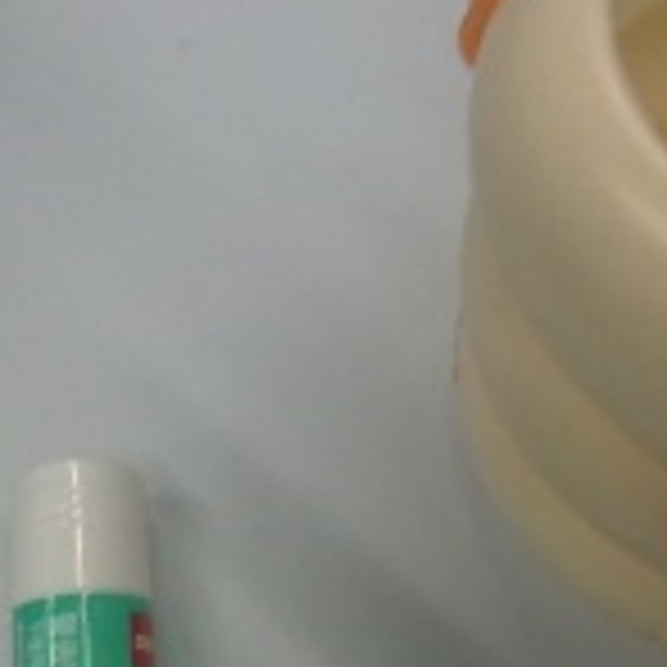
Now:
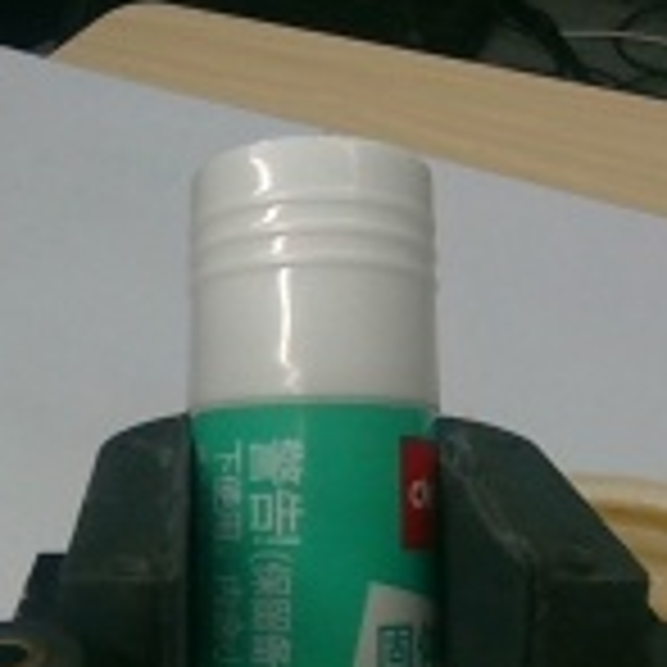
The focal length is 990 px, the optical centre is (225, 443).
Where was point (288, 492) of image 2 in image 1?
moved
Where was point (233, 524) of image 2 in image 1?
moved
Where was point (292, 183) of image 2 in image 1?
moved
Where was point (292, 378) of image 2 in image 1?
moved
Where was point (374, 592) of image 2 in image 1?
moved
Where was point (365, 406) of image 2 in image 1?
moved
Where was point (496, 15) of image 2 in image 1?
out of view
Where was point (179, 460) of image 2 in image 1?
on the gripper
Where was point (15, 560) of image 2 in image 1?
out of view
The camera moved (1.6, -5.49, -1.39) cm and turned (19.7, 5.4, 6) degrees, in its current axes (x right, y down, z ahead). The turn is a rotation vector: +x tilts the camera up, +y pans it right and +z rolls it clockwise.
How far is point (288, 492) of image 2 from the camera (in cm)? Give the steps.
In image 1: it moved, so can't triangulate
Estimated depth ~ 8.0 cm
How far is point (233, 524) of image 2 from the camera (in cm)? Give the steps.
In image 1: it moved, so can't triangulate
Estimated depth ~ 8.2 cm
